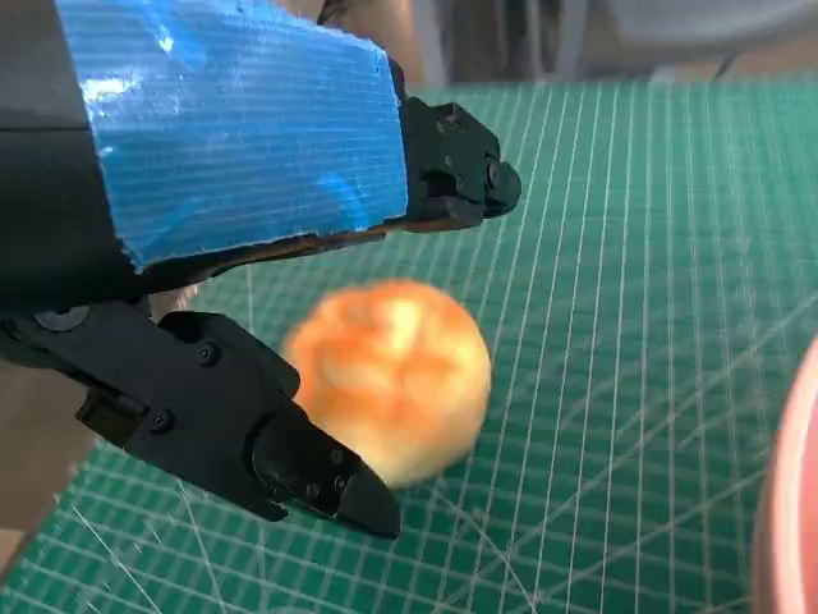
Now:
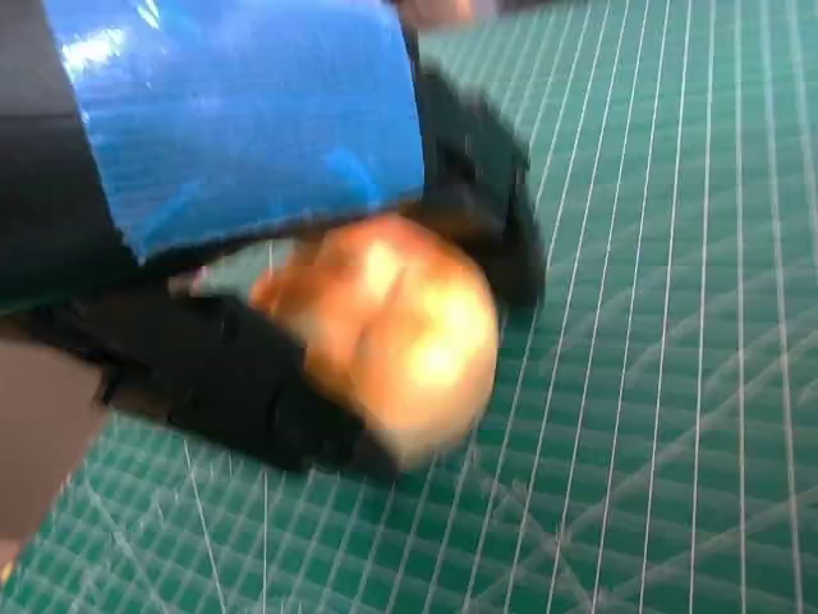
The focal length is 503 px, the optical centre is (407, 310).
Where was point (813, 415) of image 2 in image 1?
[689, 458]
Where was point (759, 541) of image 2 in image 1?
[649, 553]
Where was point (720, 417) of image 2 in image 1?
[626, 459]
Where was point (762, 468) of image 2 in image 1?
[653, 499]
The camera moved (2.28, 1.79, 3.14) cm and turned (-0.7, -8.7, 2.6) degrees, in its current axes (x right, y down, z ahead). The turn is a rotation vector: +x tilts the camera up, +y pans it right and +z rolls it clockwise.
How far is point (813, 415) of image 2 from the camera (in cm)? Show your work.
Match in image 1: (689, 458)
Lens distortion: small
Without the rotation = (689, 458) rotated by (0.7, 8.7, -2.6) degrees = (806, 451)
Parallax in y = 451 - 415 = 36 px
Pixels from centre = 451 - 310 = 141 px
Depth = (focal length * move down - pixels from centre * move ahead) / parallax = (503 * 1.79 - 141 * 3.14) / 36 = (900.37 - 442.74) / 36 = 457.63 / 36 = 12.7 cm
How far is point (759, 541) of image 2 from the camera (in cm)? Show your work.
Match in image 1: (649, 553)
Lens distortion: small
Without the rotation = (649, 553) rotated by (0.7, 8.7, -2.6) degrees = (762, 554)
Parallax in y = 554 - 541 = 13 px
Pixels from centre = 554 - 310 = 244 px
Depth = (focal length * move down - pixels from centre * move ahead) / parallax = (503 * 1.79 - 244 * 3.14) / 13 = (900.37 - 766.16) / 13 = 134.21 / 13 = 10.3 cm
